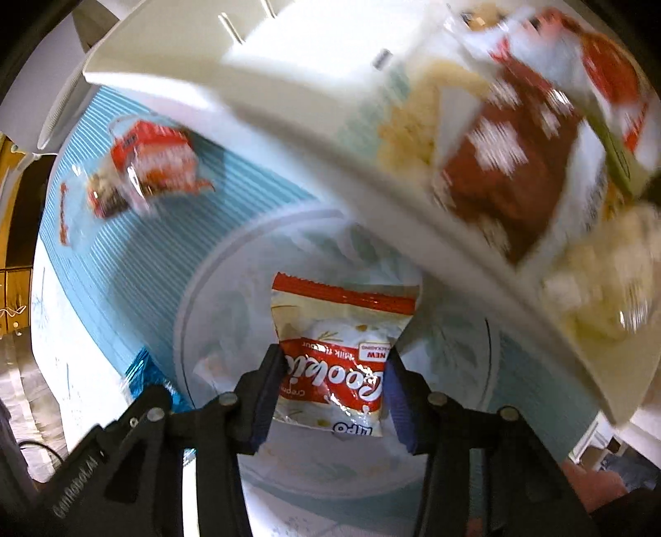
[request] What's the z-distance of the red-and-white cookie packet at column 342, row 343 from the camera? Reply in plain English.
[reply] About 10.8cm from the camera.
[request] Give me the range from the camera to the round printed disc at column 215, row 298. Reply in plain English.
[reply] Maybe 12.8cm.
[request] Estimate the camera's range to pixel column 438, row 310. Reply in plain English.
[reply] Roughly 12.2cm.
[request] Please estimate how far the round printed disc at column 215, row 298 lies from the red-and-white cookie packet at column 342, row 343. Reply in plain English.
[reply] Just about 7.3cm.
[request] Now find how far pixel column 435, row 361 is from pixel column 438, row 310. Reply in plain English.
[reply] roughly 2.9cm
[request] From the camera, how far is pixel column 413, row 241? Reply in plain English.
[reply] I'd estimate 11.4cm.
